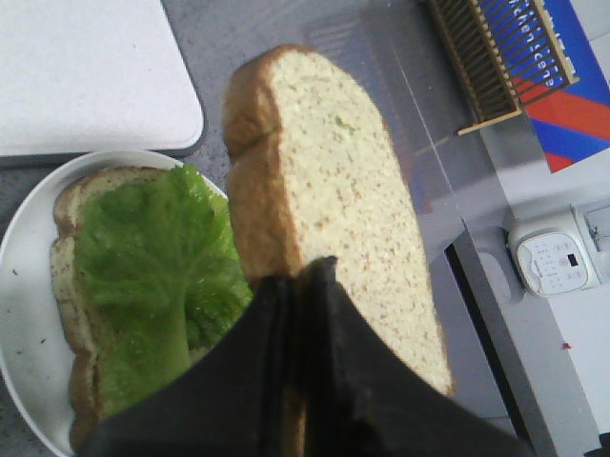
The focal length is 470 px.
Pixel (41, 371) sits 9 in from the camera.
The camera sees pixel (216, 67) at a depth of 17 in.
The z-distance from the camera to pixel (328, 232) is 5 in.
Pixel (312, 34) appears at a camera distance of 25 in.
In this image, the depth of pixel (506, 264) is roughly 45 in.
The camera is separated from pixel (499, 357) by 38 in.
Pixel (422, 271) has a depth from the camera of 7 in.
